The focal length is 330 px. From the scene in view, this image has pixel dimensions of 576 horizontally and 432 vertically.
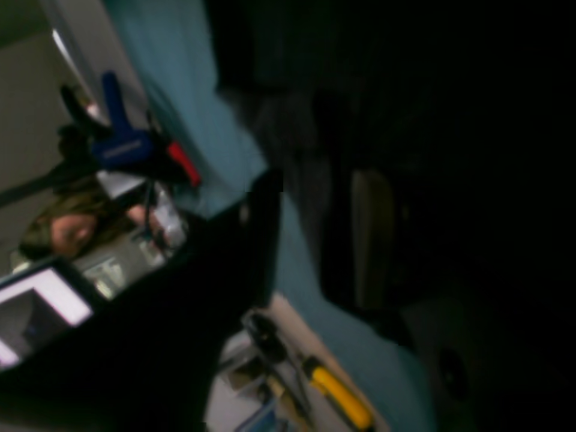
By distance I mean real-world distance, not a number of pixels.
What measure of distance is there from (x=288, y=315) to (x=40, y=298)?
1.200 feet

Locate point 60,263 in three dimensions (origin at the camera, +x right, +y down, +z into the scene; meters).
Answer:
(-0.320, 0.068, 0.504)

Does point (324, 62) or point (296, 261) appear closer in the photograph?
point (324, 62)

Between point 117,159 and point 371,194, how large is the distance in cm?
41.4

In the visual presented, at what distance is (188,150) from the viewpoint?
14.94 inches

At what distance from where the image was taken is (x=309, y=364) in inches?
14.38

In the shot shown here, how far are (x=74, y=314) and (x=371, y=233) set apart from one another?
1.837 feet

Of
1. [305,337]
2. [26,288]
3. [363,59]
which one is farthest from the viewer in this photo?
[26,288]

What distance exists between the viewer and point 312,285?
239mm

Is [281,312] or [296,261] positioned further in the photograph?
[281,312]

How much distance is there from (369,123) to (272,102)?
2.29 inches

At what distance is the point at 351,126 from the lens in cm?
10.2

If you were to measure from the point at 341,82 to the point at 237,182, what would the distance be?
179 mm

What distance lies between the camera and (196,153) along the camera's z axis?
0.346 m

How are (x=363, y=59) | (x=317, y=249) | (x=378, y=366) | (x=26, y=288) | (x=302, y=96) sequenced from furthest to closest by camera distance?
(x=26, y=288) → (x=378, y=366) → (x=317, y=249) → (x=302, y=96) → (x=363, y=59)

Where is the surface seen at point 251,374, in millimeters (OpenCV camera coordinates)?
(-102, 455, 950)

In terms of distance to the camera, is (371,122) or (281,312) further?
(281,312)

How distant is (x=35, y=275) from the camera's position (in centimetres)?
48.9

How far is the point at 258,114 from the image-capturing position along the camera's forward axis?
6.26 inches

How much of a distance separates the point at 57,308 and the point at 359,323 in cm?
49.0

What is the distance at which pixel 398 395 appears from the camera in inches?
7.97

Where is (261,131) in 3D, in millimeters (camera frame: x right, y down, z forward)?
(-12, -42, 165)

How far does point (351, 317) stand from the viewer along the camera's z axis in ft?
0.639
